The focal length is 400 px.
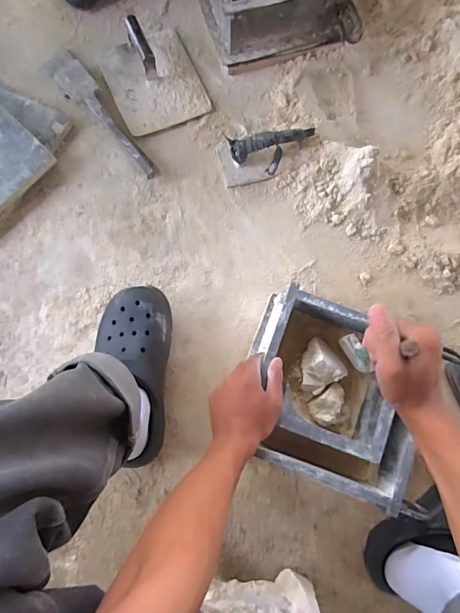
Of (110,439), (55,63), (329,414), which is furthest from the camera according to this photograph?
(55,63)

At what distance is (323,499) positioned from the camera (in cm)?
64.6

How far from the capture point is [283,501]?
2.085 ft

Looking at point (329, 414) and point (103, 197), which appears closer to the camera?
point (329, 414)

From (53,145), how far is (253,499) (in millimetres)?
714

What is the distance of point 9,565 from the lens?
7.84 inches

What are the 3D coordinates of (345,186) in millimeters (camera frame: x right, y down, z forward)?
(205, -214, 714)

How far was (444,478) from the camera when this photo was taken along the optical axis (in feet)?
1.160

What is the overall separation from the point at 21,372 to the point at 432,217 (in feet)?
2.531

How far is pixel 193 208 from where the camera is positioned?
28.71 inches

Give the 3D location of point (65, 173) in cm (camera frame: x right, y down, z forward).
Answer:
(-30.4, -24.5, 73.9)

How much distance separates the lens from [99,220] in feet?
2.353

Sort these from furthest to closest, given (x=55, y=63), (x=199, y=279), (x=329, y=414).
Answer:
(x=55, y=63)
(x=199, y=279)
(x=329, y=414)

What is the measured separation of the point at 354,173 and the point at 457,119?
0.256 metres

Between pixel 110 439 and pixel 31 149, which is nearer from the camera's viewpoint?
pixel 110 439

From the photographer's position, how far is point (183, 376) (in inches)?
25.93

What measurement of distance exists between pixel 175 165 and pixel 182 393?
41.9cm

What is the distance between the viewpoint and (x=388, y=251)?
28.45 inches

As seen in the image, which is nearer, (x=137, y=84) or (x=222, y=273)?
(x=222, y=273)

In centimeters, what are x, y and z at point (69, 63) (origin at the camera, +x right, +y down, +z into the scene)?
(-30.8, -46.7, 76.9)

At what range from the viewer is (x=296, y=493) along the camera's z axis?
0.640 meters

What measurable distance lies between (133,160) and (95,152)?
0.078 meters

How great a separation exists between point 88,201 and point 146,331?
29.3 cm
